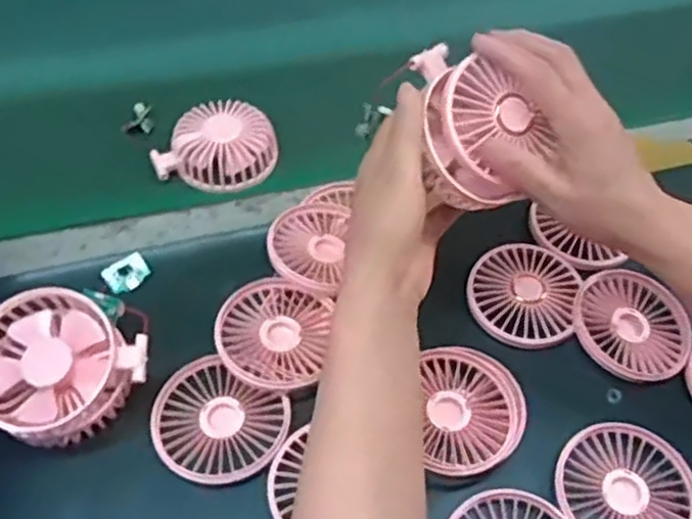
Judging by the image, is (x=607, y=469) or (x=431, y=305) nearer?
(x=607, y=469)

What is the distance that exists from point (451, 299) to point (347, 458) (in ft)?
0.62

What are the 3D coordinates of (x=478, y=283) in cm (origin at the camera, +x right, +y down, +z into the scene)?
(10.0, 1.8, 54.6)

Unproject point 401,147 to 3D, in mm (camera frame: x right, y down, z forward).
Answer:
(32, -65, 426)

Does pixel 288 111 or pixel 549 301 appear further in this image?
pixel 288 111

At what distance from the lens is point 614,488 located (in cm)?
46.2

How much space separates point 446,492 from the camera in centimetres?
45.9

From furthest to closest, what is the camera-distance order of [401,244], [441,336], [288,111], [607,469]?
[288,111], [441,336], [607,469], [401,244]

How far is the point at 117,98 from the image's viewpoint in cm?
70.7

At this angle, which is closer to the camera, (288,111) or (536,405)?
(536,405)

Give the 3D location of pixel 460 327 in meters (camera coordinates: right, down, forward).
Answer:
(0.084, 0.050, 0.533)

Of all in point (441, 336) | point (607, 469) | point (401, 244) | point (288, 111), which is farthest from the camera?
point (288, 111)

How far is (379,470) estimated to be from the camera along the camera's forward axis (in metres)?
0.40

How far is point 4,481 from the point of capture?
45.8cm

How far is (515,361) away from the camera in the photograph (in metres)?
0.51

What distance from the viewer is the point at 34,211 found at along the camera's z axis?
0.68 m

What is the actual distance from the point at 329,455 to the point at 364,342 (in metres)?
0.06

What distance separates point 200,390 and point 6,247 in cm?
20.0

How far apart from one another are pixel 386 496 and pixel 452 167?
0.647 ft

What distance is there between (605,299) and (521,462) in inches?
5.75

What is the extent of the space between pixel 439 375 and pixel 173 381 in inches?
7.24

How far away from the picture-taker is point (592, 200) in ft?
1.39

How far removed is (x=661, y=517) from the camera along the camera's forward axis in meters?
0.45
